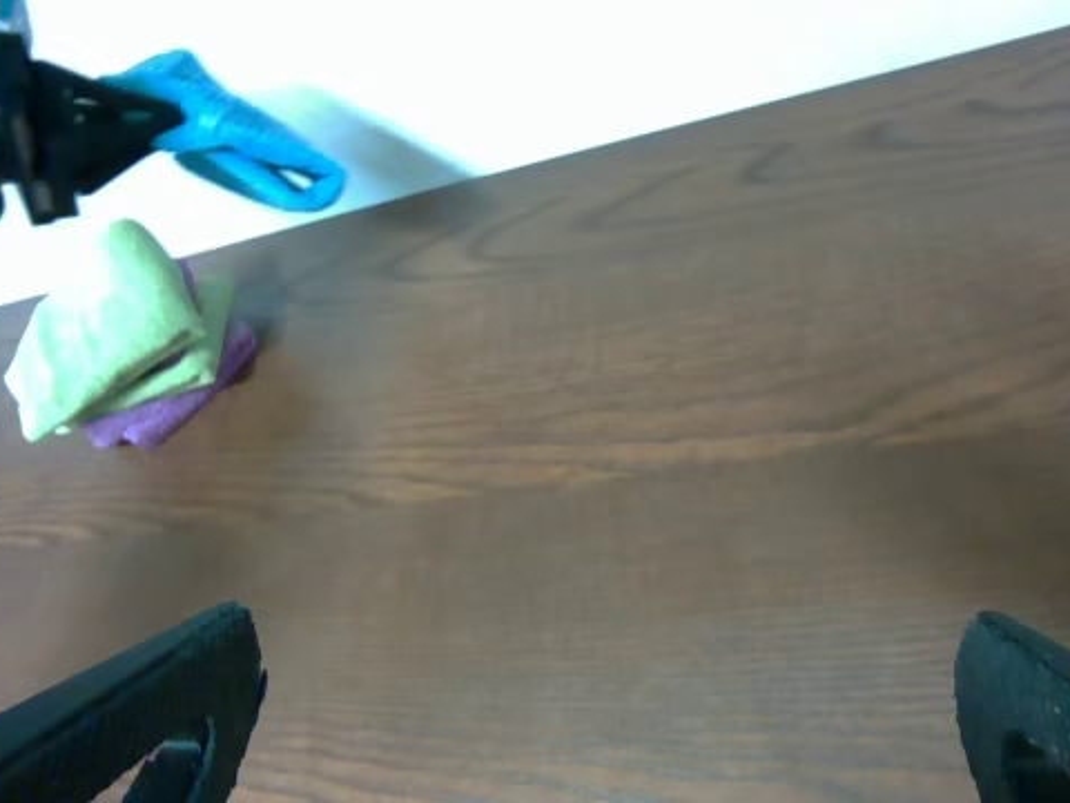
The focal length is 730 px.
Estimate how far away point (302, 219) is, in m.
0.76
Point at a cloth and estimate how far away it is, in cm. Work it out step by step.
Pixel: (114, 322)
Edge pixels: (4, 378), (176, 270)
Size in pixels = √((176 − 4)² + (378 − 270)²) = 203 px
Actual size ≈ 16.4 cm
Depth = focal length × actual size / size in pixels = 730 × 16.4 / 203 = 59.0 cm
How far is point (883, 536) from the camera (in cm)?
36.7
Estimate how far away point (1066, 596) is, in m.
0.32
